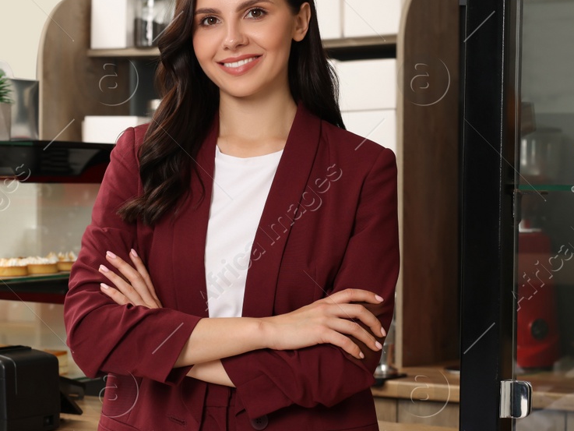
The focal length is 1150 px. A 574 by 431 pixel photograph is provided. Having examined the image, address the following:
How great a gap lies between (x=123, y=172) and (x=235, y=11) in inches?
12.2

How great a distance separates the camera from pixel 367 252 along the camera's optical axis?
1.71 meters

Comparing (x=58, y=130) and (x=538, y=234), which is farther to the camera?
(x=58, y=130)

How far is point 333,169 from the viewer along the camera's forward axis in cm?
175

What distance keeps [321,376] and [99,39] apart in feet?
10.0

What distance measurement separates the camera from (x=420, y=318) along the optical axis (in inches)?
157

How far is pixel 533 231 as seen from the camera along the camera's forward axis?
1.80m

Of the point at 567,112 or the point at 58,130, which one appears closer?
the point at 567,112

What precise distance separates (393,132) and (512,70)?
2139mm

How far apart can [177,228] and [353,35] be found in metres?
2.30

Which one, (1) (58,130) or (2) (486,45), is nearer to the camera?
(2) (486,45)

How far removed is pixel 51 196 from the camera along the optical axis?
3307mm

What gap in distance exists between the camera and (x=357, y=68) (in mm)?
3906

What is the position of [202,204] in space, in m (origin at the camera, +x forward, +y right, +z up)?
(1.78, -0.13, 0.02)

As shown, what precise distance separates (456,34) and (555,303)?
7.49 feet

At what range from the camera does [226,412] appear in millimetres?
1696

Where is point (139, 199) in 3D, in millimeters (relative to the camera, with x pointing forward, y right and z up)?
(1785, -229, 25)

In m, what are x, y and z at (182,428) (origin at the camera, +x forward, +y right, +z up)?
(1.70, -0.15, -0.31)

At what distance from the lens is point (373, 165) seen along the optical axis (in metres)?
1.75

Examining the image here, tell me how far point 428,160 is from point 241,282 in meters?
2.33

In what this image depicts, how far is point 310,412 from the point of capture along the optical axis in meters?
1.70
